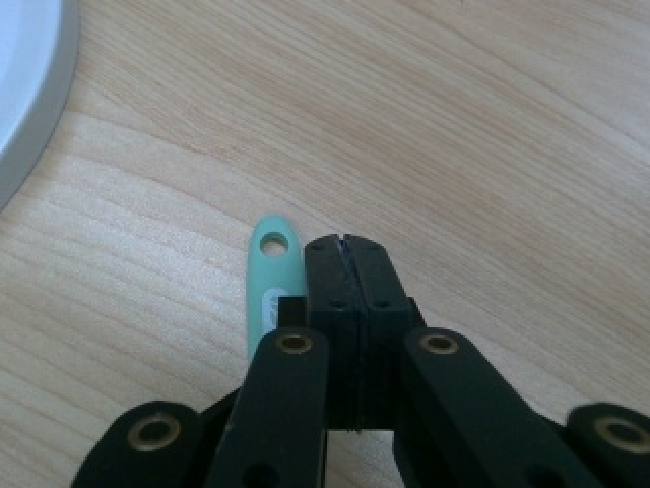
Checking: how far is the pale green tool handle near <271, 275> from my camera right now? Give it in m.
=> 0.114
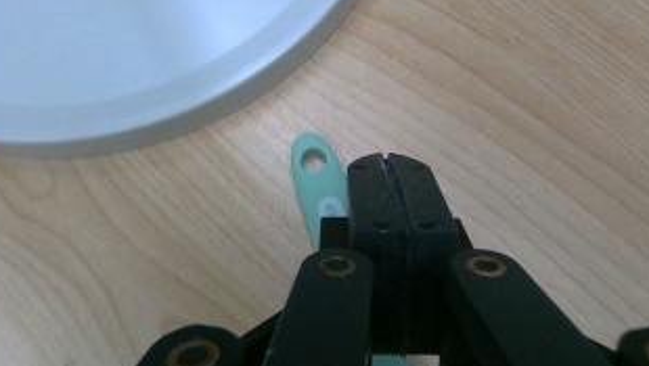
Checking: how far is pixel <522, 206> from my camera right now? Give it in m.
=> 0.130
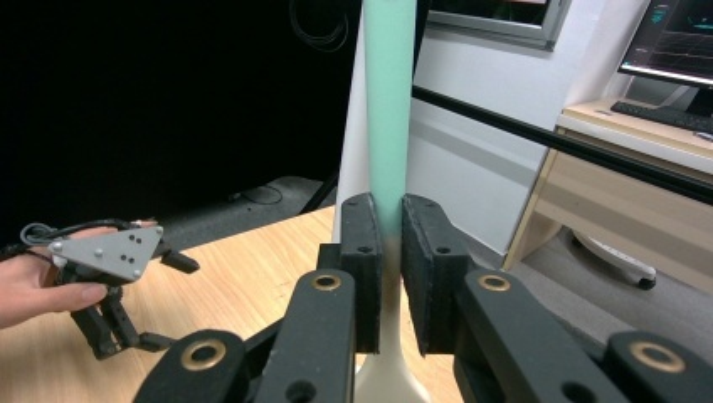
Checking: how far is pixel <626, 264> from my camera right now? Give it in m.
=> 1.628
